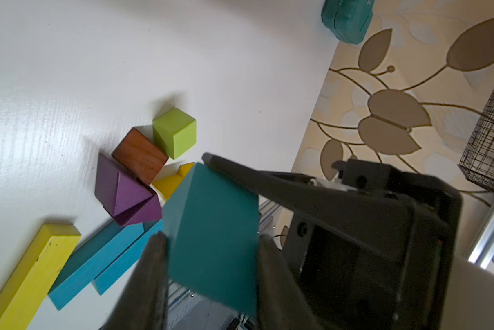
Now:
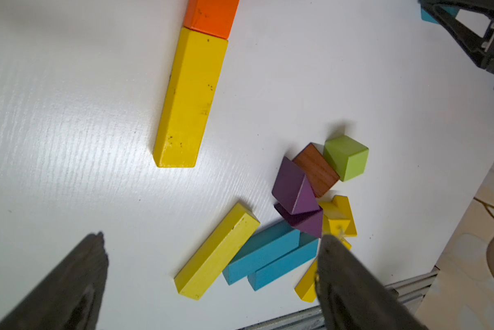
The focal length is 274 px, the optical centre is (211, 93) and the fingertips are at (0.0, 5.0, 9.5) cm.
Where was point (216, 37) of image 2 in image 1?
out of view
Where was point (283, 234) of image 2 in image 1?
[116, 233]
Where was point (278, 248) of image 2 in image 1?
[117, 246]
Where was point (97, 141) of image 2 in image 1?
out of view
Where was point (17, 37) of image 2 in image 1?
out of view
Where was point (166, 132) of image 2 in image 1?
out of view
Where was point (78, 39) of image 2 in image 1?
out of view
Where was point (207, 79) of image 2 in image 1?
out of view
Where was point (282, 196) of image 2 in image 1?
[104, 197]
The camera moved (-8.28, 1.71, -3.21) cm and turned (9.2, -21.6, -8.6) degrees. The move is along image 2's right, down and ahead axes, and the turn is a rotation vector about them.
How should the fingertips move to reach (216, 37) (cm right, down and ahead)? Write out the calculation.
In image 1: out of view, so can't triangulate
Depth ~ 17.8 cm
Right of the camera ~ 0.3 cm
Down from the camera ~ -3.4 cm
From the fingertips = (right, down, depth) - fingertips = (0.3, -3.4, 17.8) - (0.0, 5.0, 9.5) = (0.3, -8.4, 8.3) cm
Between the fingers? no
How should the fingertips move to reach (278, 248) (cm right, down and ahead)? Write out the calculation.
In image 1: (117, 246)
Lens distortion: small
With the camera's turn undone = (117, 246) rotated by (-9.2, 21.6, 8.6) degrees = (194, 286)
Disparity in x = 194 - 278 = -84 px
Pixels from centre = 194 - 211 = -17 px
Depth = (focal length * move right - pixels from centre * move ahead) / disparity = (274 * (-8.28) - (-17) * (-3.21)) / (-84) = (-2268.72 - 54.57) / (-84) = -2323.29 / (-84) = 27.7 cm
Right of the camera ~ 6.8 cm
Down from the camera ~ 14.7 cm
From the fingertips = (right, down, depth) - fingertips = (6.8, 14.7, 27.7) - (0.0, 5.0, 9.5) = (6.8, 9.7, 18.2) cm
Between the fingers? no
